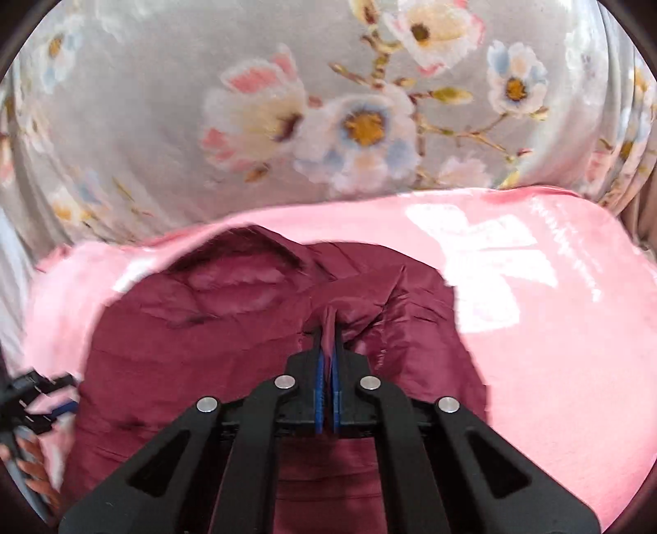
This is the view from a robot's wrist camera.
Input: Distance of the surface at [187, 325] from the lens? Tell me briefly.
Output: Along the camera's viewing axis, the surface at [187, 325] is 290 mm out.
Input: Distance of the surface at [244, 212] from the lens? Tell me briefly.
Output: Along the camera's viewing axis, the surface at [244, 212] is 464 mm out.
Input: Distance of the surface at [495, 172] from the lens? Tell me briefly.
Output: Along the camera's viewing axis, the surface at [495, 172] is 407 mm out.
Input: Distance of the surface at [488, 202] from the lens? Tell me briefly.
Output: Along the camera's viewing axis, the surface at [488, 202] is 415 mm out.
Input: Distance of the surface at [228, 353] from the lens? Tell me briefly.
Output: Along the camera's viewing axis, the surface at [228, 353] is 252 mm out.
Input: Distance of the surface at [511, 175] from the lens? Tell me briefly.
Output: Along the camera's viewing axis, the surface at [511, 175] is 392 mm out.
